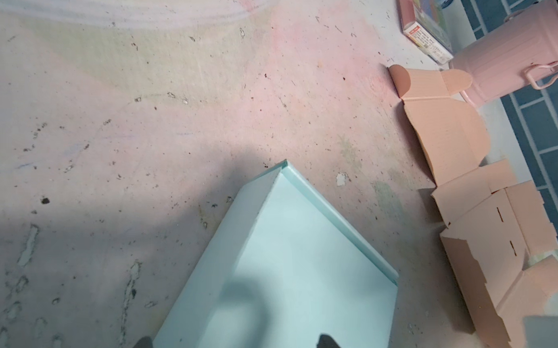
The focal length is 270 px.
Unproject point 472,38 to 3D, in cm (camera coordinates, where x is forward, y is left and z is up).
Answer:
(64.0, -38.0, 25.3)

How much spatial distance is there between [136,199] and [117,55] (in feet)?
0.270

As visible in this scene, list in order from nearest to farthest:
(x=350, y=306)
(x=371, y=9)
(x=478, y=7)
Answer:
(x=350, y=306)
(x=371, y=9)
(x=478, y=7)

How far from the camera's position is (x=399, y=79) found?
34.5 cm

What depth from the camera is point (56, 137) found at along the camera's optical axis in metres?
0.118

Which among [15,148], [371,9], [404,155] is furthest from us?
[371,9]

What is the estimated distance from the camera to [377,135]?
299 millimetres

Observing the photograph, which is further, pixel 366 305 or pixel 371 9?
pixel 371 9

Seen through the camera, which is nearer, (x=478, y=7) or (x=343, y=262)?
(x=343, y=262)

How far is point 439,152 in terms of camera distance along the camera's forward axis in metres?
0.372

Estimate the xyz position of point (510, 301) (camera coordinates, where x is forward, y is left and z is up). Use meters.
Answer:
(0.372, -0.275, -0.146)

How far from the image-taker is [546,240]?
0.464m

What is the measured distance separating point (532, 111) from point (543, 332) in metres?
0.712

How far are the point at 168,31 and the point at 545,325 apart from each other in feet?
0.737

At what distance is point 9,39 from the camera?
118mm

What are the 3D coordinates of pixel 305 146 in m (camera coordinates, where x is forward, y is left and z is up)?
(0.227, -0.019, 0.019)

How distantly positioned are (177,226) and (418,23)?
0.413 meters

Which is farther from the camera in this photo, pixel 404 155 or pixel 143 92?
pixel 404 155

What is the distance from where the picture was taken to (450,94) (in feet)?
1.493

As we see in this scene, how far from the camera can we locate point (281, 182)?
0.144 metres

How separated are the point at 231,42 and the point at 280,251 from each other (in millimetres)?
158

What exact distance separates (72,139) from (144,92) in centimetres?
4.8

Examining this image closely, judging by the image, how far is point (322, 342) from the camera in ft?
0.290
